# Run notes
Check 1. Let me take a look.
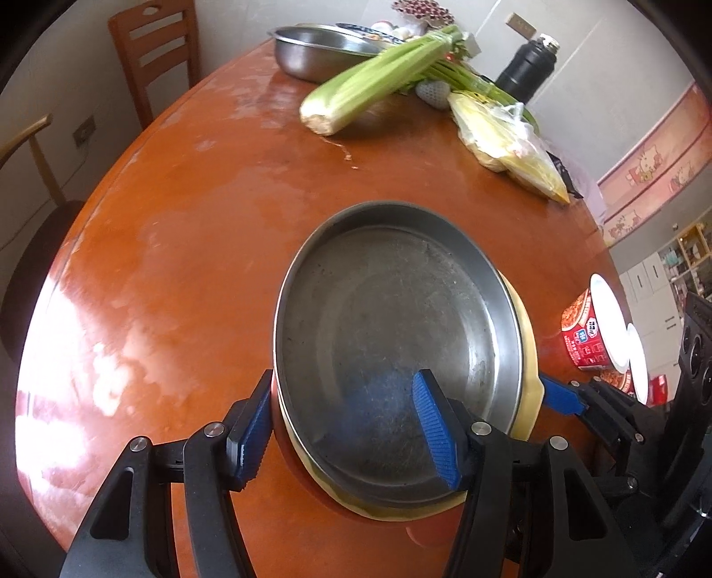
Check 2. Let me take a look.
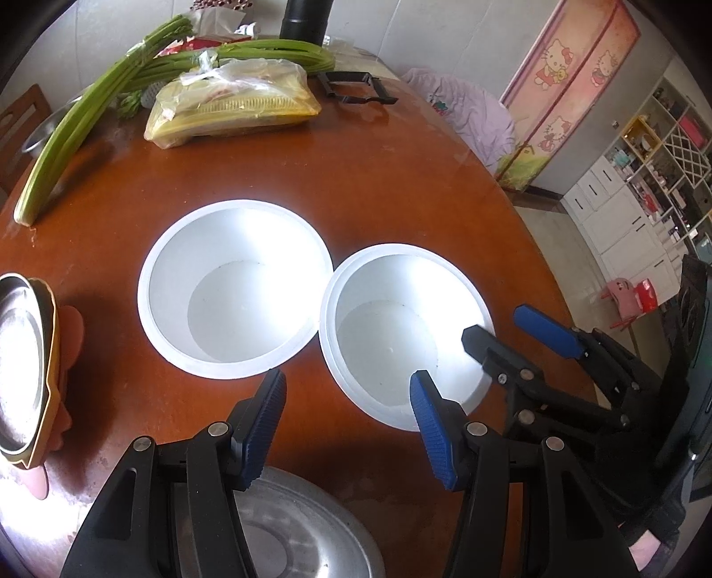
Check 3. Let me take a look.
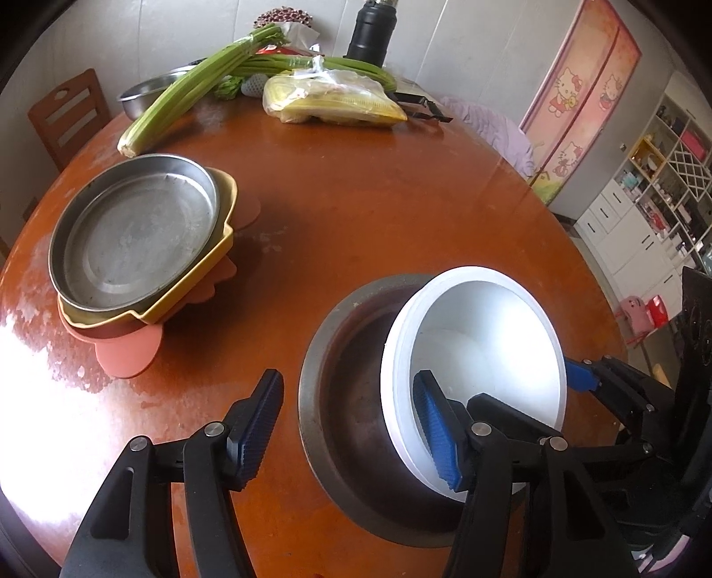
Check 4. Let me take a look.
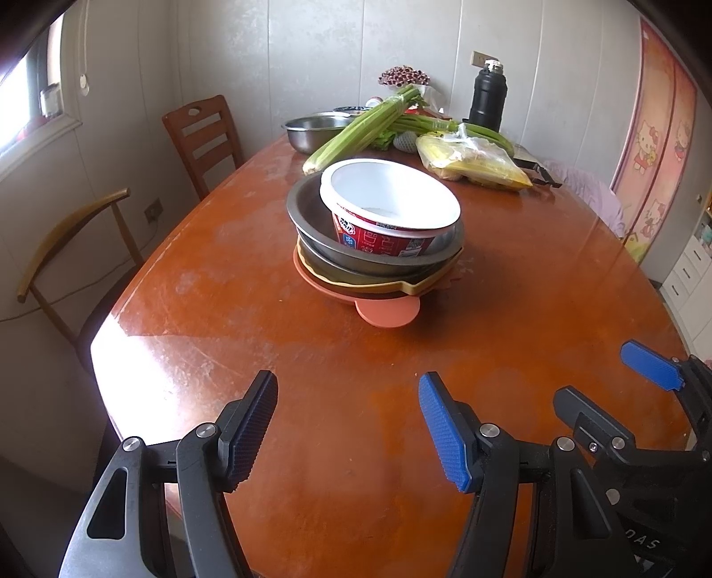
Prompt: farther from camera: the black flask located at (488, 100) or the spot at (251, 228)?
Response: The black flask located at (488, 100) lies farther out.

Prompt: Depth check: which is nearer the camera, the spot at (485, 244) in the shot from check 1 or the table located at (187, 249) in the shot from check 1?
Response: The table located at (187, 249) in the shot from check 1.

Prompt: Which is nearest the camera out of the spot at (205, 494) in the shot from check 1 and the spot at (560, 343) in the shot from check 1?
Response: Pretty sure it's the spot at (205, 494) in the shot from check 1.

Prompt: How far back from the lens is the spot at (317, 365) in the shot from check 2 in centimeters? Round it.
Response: I'd say 18 centimetres.

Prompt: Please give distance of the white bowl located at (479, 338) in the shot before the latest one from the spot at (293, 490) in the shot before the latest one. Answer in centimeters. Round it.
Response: Around 14 centimetres, point to point.

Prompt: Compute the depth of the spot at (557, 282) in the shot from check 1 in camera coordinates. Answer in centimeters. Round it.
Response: 25 centimetres.

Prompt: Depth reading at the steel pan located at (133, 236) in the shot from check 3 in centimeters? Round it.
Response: 15 centimetres or so.

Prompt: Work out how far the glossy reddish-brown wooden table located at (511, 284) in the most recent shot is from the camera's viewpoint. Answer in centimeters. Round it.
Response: The glossy reddish-brown wooden table located at (511, 284) in the most recent shot sits about 26 centimetres away.

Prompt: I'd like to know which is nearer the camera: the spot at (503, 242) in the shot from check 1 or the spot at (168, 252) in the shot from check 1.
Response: The spot at (168, 252) in the shot from check 1 is closest.

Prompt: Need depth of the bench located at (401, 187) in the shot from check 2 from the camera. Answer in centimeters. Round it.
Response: About 28 centimetres.

